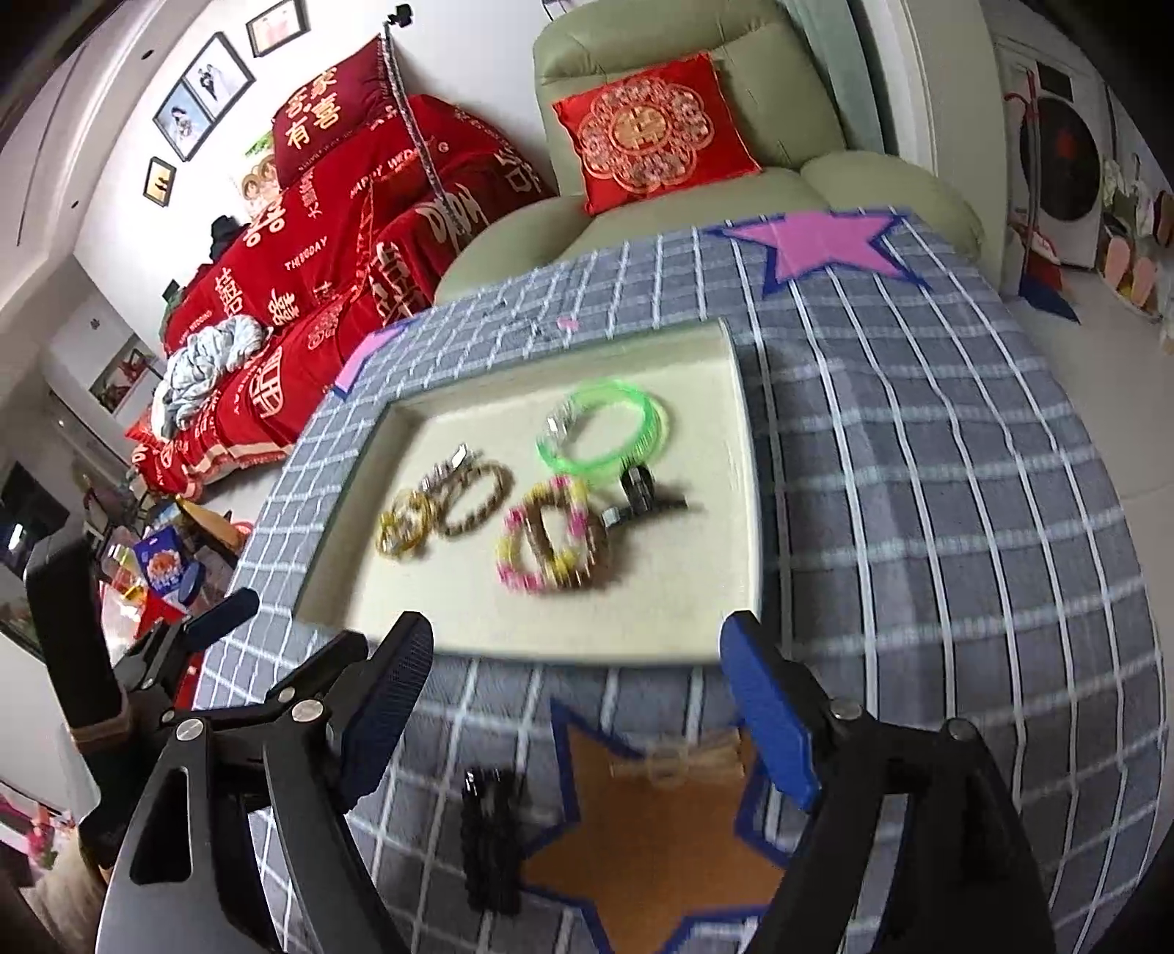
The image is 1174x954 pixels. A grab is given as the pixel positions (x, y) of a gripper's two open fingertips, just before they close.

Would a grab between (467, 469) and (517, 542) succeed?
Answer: No

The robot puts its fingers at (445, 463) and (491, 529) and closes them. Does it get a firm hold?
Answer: Yes

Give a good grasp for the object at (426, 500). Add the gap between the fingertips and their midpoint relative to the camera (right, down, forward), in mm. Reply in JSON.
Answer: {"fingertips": [[403, 488], [425, 564]], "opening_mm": 84, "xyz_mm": [-116, 15, 309]}

